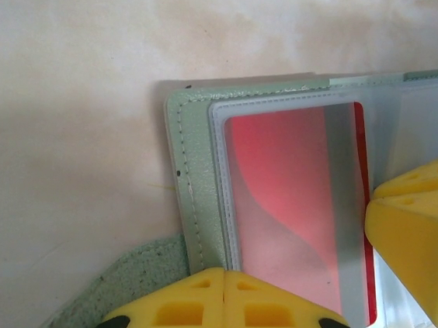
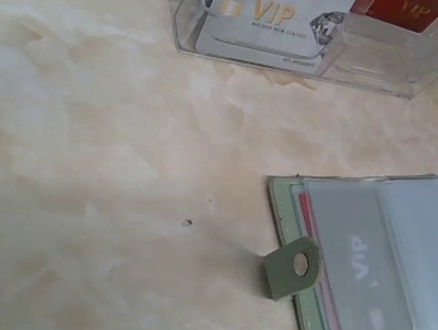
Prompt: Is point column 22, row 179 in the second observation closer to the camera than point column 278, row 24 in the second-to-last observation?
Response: Nope.

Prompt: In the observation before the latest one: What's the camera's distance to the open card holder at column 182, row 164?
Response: 0.090 m.

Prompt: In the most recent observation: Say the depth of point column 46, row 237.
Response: 0.200 m.

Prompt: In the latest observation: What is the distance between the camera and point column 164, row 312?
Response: 0.211 m.

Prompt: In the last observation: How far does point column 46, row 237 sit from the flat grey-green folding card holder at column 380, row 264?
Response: 0.178 m.

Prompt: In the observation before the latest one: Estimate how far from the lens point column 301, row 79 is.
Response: 0.106 m.

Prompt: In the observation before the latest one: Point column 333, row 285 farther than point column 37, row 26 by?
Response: 0.036 m.

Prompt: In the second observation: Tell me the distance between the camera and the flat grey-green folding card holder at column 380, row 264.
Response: 0.275 m.

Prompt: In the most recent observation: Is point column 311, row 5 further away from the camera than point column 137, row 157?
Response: Yep.

